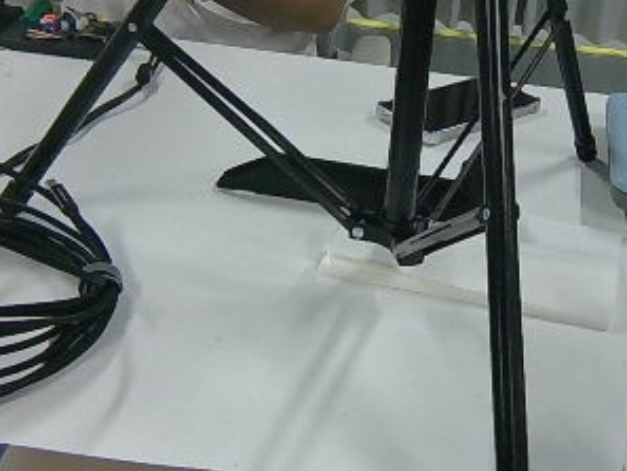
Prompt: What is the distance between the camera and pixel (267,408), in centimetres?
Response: The camera is 58.6 centimetres from pixel (267,408).

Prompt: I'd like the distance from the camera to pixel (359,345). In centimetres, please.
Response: About 63.9 centimetres from the camera.

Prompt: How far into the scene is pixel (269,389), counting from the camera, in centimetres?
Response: I'd estimate 60.1 centimetres.

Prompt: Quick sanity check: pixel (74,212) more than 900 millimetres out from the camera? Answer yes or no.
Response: No

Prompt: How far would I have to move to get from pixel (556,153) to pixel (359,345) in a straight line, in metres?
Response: approx 0.349 metres

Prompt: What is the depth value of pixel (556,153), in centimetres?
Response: Roughly 88.9 centimetres from the viewpoint.

